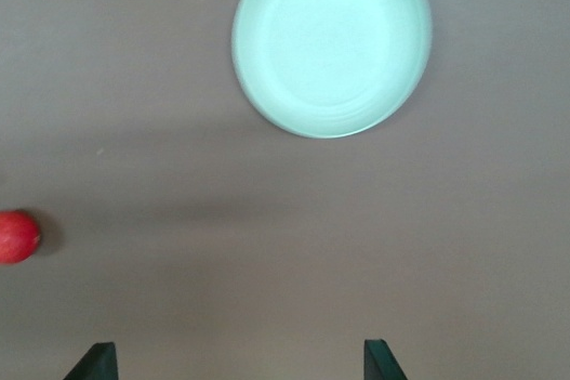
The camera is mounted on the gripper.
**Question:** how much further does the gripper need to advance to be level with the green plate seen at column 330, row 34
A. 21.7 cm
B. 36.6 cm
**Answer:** B

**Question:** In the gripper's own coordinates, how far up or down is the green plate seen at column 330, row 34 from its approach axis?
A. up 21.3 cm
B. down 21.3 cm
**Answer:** A

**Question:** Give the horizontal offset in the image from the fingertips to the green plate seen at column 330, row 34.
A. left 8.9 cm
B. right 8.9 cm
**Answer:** B

